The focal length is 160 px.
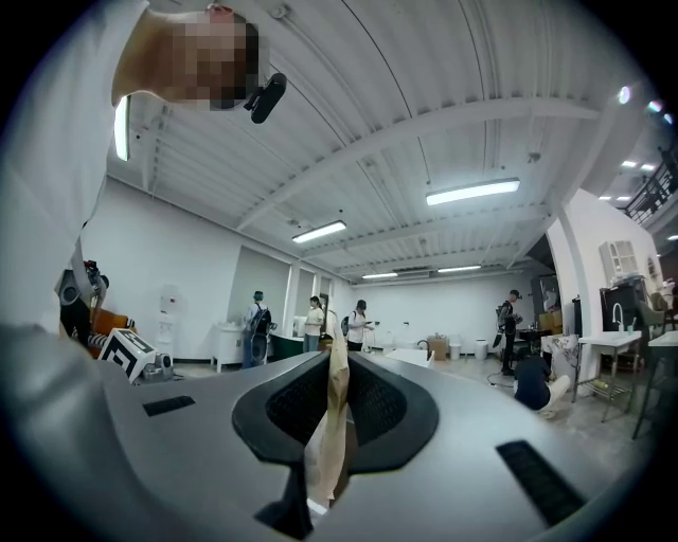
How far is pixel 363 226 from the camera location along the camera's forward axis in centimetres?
302.7

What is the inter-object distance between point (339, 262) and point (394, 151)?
384.2 cm

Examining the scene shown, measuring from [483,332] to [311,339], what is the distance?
481.7cm

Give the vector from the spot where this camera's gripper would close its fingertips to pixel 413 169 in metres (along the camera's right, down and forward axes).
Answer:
(0.915, -1.333, 1.561)

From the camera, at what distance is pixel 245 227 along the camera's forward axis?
3070 mm

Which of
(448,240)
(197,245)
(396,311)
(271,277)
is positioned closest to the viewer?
(197,245)

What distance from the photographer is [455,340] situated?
13.179 feet

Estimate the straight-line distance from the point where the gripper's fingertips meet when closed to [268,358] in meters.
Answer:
4.103

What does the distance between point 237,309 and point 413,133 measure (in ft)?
12.962

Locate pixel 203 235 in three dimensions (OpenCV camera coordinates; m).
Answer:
(-2.677, -0.750, 2.549)

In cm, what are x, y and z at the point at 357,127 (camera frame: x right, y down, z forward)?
(17.5, -145.3, 125.8)

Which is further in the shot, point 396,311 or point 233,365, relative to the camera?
point 396,311

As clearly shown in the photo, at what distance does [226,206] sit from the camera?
253.2 cm

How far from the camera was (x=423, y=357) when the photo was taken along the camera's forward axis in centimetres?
227.1

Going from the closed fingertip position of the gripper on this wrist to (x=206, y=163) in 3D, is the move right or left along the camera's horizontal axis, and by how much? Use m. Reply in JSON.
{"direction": "left", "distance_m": 1.840}

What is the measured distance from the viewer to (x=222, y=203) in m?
2.439

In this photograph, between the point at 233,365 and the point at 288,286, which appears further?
the point at 288,286

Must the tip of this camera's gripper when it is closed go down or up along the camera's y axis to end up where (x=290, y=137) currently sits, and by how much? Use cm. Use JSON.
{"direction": "up", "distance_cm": 152.9}

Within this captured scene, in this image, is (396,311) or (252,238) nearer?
(252,238)

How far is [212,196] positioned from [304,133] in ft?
6.774

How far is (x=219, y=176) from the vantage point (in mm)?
1814

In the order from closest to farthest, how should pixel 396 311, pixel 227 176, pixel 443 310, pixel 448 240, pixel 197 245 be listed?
pixel 227 176
pixel 197 245
pixel 448 240
pixel 443 310
pixel 396 311

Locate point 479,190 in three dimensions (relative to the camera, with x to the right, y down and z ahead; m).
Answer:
(1.594, -0.957, 1.359)

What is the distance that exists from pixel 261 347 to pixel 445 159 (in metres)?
3.846

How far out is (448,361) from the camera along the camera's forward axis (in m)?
3.522

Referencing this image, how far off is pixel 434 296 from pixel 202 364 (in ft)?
20.101

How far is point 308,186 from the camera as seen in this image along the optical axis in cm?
211.7
